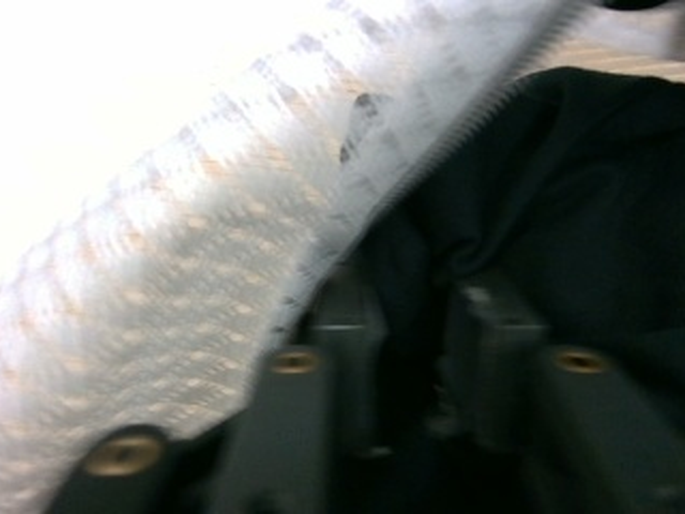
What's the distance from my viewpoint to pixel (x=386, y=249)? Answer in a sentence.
It's roughly 9.3 cm from the lens.
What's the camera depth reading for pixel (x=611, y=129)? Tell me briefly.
Looks like 10.2 cm.
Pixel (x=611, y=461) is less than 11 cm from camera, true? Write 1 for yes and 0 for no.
1
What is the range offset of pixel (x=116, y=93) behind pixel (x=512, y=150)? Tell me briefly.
12.3 cm, approximately.
